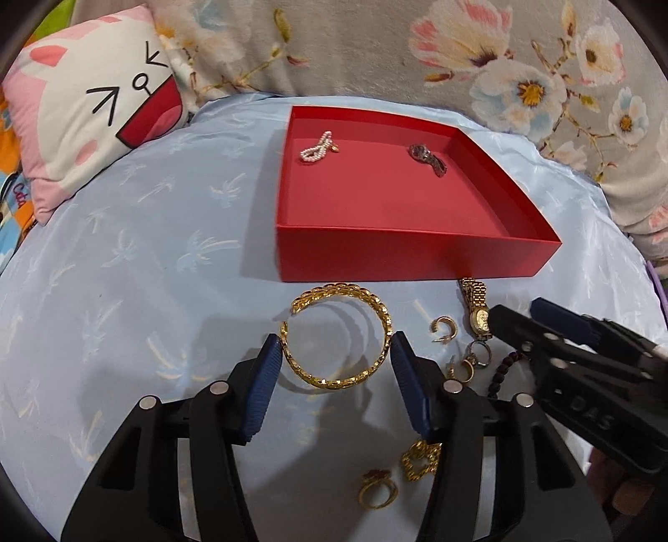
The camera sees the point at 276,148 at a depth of 0.29m.
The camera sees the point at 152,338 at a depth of 0.13m.
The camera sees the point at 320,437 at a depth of 0.11m.
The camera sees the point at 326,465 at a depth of 0.10m.
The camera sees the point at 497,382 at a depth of 0.13m.
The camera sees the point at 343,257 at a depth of 0.15m.
